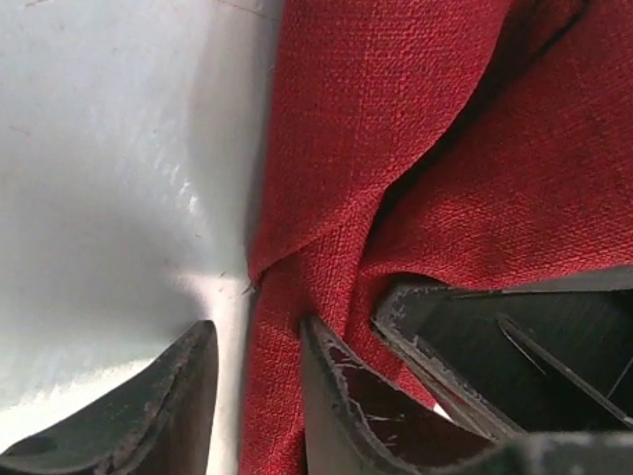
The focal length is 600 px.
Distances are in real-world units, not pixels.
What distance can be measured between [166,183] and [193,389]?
41 millimetres

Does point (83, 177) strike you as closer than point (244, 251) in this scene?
Yes

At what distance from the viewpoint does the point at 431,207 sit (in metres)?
0.139

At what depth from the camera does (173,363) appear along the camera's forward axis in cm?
10.4

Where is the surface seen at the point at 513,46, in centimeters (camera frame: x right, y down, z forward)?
(4.4, -4.3, 14.0)

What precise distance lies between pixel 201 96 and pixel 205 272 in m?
0.043

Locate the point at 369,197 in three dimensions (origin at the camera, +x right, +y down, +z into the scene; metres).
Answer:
(0.011, -0.008, 0.127)

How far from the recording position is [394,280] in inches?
6.07

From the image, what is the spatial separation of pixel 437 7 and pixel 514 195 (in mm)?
44

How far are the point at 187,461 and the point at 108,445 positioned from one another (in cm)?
3.7

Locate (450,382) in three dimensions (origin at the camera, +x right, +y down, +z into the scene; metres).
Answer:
(0.034, 0.037, 0.155)

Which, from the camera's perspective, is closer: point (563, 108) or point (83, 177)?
point (83, 177)

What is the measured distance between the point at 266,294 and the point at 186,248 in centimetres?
2.5

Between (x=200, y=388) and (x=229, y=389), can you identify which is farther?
(x=229, y=389)

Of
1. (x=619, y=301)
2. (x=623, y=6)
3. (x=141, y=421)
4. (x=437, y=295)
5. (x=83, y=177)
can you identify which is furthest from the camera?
(x=619, y=301)

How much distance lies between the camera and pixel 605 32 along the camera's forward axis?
126mm

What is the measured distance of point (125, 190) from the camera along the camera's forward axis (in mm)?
112

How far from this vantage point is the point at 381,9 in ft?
0.353

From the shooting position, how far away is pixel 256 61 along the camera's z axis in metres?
0.120

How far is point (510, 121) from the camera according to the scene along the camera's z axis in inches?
5.27

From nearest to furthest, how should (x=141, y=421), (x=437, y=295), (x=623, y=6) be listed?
(x=141, y=421) < (x=623, y=6) < (x=437, y=295)

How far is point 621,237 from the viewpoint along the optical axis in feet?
0.400
